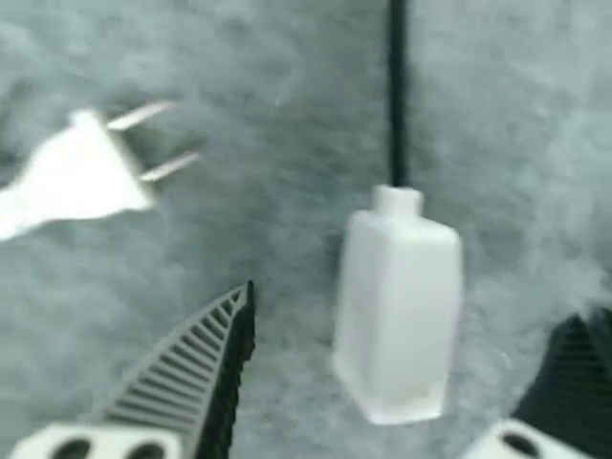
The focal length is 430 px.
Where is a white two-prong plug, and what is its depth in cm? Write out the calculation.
Location: (83, 174)
Endpoints: (80, 111), (102, 216)
Span in pixels = sqrt((102 - 80)**2 + (216 - 111)**2) = 107 px
Real span ~ 2.5 cm
Depth = focal length * real span / span in pixels = 430 * 2.5 / 107 = 10.0 cm
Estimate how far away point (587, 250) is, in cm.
14.7
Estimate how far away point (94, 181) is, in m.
0.11
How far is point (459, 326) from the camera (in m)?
0.14
